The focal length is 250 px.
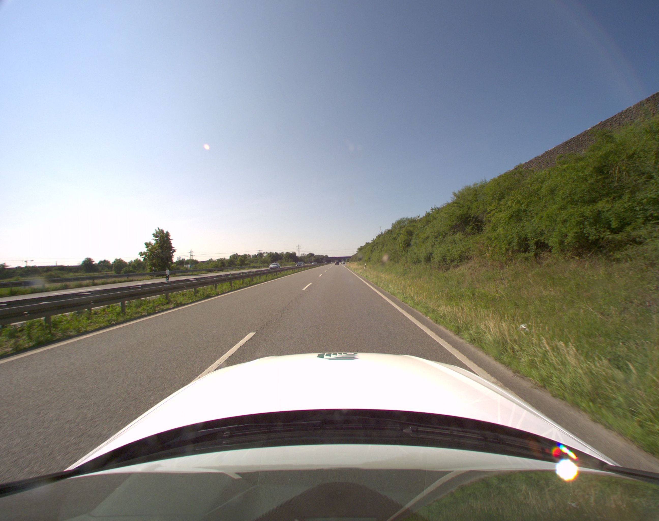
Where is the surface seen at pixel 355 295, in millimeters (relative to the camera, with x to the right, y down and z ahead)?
(922, 1542, 10566)

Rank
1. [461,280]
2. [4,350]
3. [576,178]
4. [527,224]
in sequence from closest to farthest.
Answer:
[4,350] → [576,178] → [527,224] → [461,280]

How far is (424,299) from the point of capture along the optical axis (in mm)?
7948

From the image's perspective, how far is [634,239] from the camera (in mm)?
6036

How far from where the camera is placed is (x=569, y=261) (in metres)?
7.86

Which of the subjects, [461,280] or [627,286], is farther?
[461,280]

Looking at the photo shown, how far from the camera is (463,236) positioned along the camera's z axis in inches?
533

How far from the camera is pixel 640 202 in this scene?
6.03 metres

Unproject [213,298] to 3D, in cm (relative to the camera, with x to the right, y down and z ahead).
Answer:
(-524, 171, 1070)

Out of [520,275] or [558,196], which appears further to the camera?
[520,275]

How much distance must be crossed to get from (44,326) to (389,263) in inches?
1140

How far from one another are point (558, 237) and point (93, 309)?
14091mm

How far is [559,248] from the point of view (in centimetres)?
780

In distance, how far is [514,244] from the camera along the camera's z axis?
30.8ft

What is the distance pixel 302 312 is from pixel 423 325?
3386 mm

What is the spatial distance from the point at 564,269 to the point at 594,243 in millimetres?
1066

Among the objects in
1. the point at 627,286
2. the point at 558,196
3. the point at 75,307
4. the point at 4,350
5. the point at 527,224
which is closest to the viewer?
the point at 4,350

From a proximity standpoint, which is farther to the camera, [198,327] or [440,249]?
[440,249]

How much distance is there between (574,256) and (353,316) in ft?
23.5

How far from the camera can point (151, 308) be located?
320 inches

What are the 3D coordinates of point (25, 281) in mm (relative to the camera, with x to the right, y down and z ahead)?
(-18537, 1321, 14811)

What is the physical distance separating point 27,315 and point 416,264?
20928mm

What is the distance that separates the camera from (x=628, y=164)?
21.6ft
